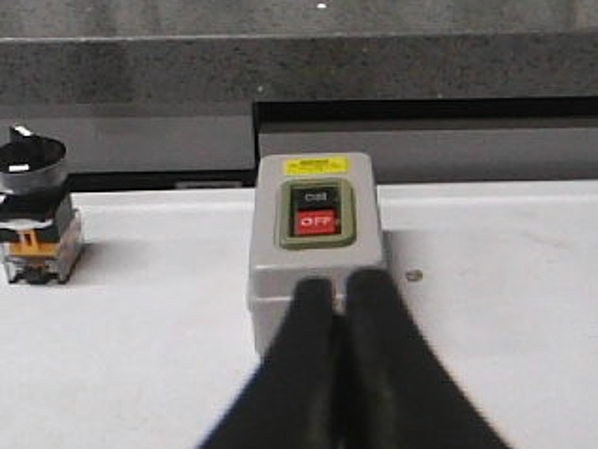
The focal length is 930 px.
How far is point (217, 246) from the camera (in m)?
0.482
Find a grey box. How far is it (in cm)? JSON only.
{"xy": [319, 248], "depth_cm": 39.0}
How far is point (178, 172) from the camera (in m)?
0.543
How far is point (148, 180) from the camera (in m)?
0.542
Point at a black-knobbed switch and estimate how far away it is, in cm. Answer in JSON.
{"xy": [33, 208], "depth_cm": 43.4}
